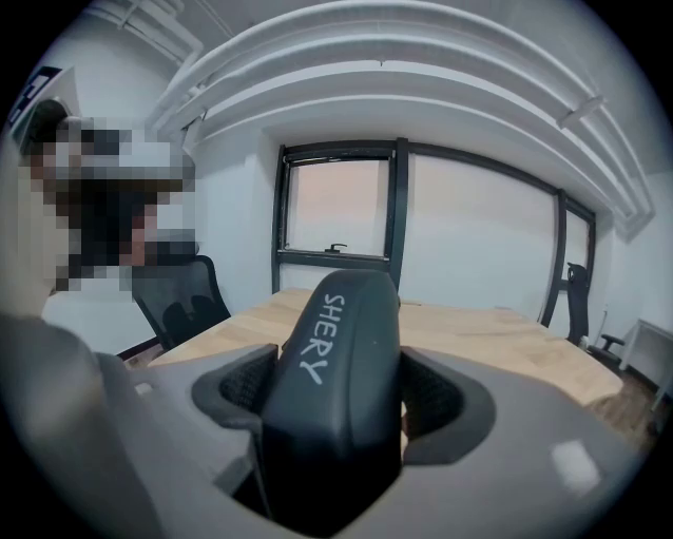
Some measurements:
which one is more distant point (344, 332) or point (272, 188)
point (272, 188)
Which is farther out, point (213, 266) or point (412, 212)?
point (412, 212)
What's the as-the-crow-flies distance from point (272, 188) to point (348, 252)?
30.3 in
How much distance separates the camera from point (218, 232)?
41.2 in
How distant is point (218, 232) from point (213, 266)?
13.2 in
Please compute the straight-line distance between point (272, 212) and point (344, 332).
50.2 in
